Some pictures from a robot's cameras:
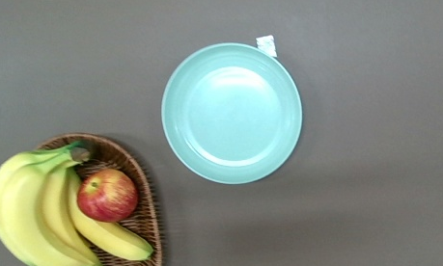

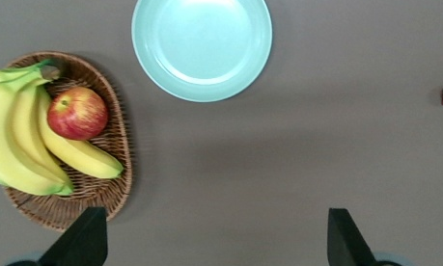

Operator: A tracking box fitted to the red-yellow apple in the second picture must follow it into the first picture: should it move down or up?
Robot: down
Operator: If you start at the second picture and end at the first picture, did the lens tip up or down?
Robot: up
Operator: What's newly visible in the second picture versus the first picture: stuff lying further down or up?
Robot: down
